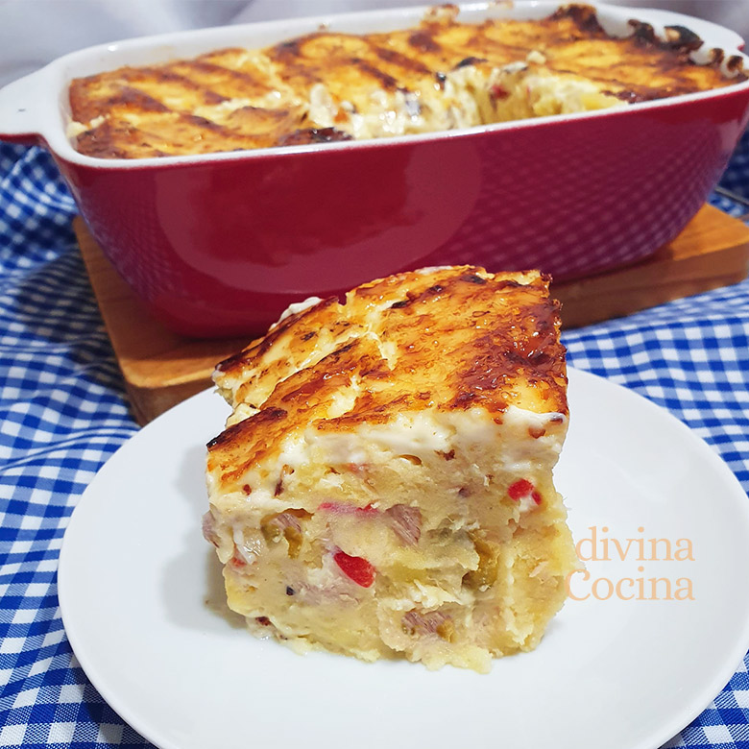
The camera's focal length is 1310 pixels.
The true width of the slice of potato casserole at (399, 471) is 8.7 centimetres.
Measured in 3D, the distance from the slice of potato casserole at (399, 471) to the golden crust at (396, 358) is 3.2 centimetres.
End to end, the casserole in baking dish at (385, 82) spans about 24.1 centimetres.
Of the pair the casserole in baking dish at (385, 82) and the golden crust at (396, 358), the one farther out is the casserole in baking dish.
